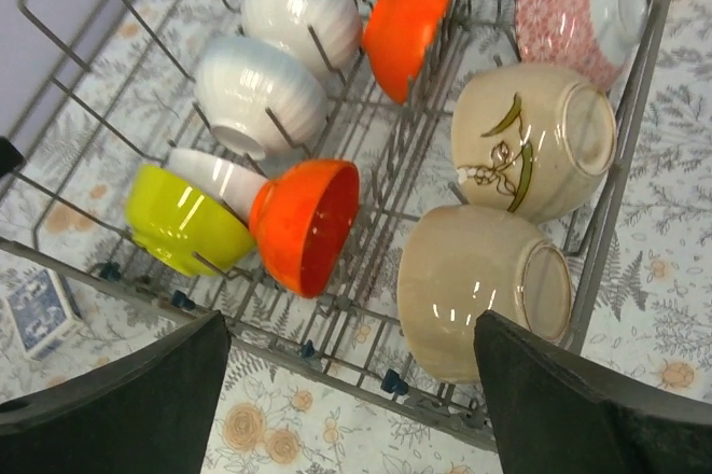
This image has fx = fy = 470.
> If the yellow-green bowl at (181,223) were pushed to the right in the image, would it end up nearer the photo's centre?
A) no
B) yes
B)
> Where would you grab the yellow-green bowl at (181,223), its right or left side, to pull it in toward the middle of the image?
A) right
B) left
A)
